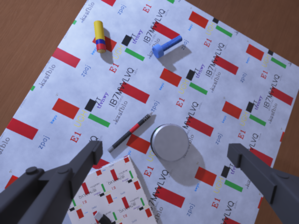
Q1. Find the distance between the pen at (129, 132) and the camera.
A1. 381 mm

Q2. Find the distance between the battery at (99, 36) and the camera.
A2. 384 mm

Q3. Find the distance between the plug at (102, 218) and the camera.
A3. 329 mm

